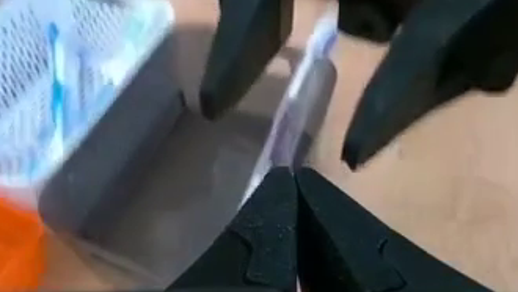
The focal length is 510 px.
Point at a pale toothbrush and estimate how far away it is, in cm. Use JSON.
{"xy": [292, 109], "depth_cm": 35.4}
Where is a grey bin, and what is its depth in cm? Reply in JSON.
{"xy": [145, 170], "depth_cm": 40.4}
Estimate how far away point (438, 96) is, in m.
0.135
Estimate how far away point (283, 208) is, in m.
0.084
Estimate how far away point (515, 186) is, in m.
0.382
